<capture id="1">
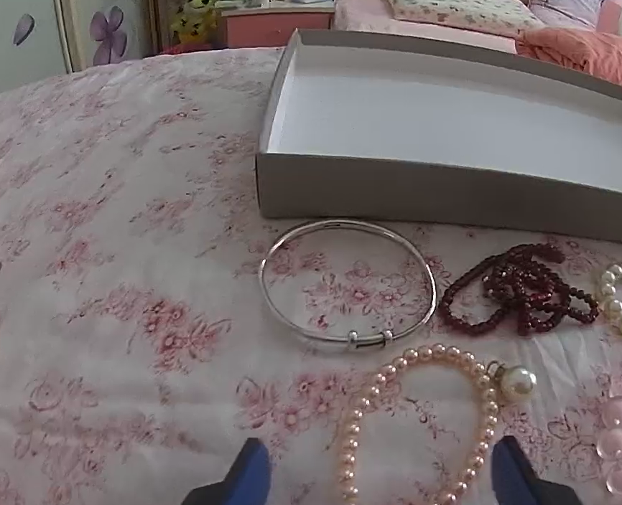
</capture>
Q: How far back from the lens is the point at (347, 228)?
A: 200 millimetres
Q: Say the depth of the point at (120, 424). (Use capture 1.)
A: 132 millimetres
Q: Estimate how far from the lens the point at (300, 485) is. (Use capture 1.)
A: 118 millimetres
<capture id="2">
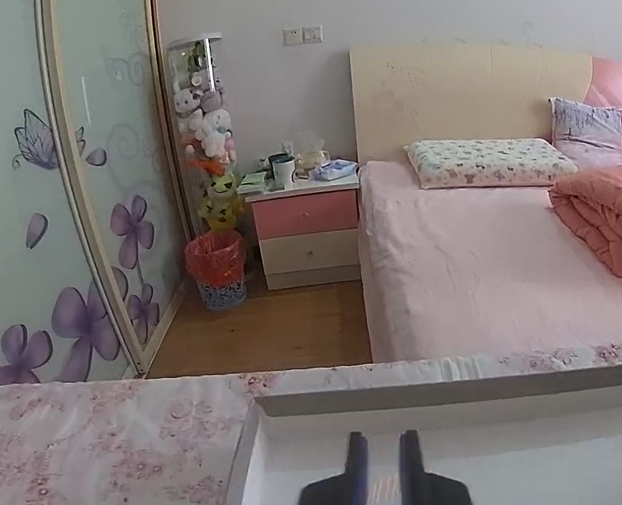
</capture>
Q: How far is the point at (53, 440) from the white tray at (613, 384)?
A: 382 millimetres
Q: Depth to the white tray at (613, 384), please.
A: 206 millimetres
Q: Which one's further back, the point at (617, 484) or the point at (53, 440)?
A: the point at (53, 440)
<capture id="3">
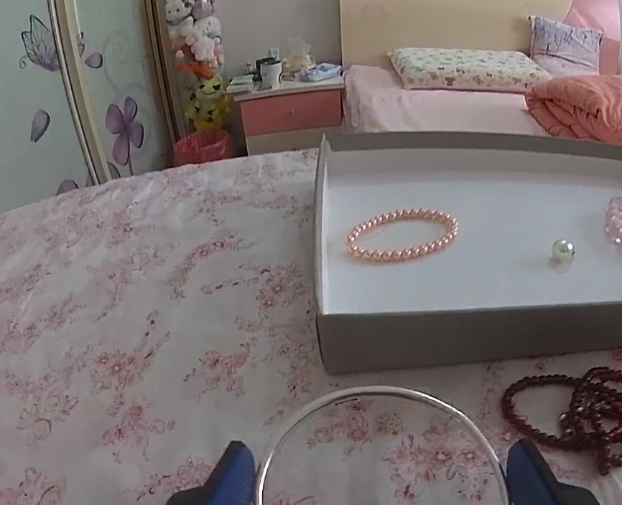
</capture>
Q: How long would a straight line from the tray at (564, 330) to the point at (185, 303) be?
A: 195 millimetres
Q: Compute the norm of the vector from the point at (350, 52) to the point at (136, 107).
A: 998 millimetres
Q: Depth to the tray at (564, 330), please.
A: 166 millimetres
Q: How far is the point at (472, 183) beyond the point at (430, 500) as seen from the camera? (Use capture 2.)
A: 1498 millimetres
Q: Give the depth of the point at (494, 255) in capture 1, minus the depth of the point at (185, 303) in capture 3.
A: -57 millimetres
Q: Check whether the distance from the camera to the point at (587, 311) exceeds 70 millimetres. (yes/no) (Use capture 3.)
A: yes
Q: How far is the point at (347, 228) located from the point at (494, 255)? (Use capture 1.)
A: 67 millimetres
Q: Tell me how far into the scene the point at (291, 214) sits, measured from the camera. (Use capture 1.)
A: 200 millimetres
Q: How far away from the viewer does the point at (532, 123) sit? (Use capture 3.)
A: 1329 millimetres
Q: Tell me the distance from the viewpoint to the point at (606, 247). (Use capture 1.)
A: 199 millimetres
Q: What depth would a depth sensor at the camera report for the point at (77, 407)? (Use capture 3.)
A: 188 millimetres
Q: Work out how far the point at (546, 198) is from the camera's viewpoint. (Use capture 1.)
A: 184 millimetres
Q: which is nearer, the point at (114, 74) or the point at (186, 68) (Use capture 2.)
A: the point at (114, 74)
